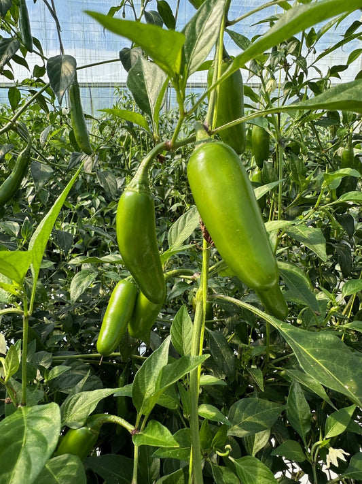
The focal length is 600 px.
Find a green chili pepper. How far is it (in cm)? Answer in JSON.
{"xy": [235, 218], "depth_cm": 31.4}
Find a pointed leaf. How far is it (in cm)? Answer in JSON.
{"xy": [149, 40], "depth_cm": 26.5}
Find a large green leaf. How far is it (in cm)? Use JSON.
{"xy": [47, 229], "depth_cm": 34.4}
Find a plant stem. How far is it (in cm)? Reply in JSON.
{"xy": [24, 350], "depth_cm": 35.5}
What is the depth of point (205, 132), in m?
0.341
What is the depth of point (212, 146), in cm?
32.2
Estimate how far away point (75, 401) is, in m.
0.386
